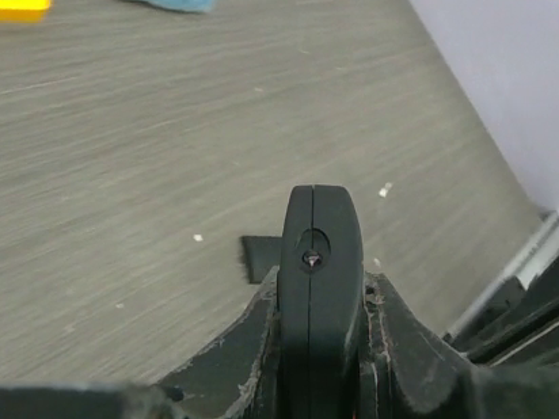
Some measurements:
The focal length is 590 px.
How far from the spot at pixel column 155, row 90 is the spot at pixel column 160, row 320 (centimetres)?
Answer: 18.5 centimetres
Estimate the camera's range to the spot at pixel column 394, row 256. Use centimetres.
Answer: 56.7 centimetres
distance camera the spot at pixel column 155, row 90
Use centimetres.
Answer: 47.4 centimetres
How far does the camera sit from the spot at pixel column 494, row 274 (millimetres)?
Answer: 660 millimetres
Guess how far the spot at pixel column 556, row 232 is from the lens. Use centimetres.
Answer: 79.5 centimetres
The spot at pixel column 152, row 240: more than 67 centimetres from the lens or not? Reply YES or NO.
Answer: NO
